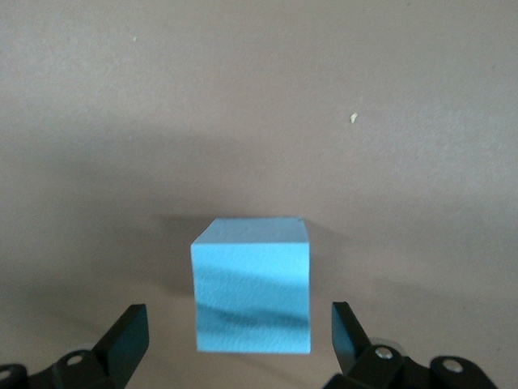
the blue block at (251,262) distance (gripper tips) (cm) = 3
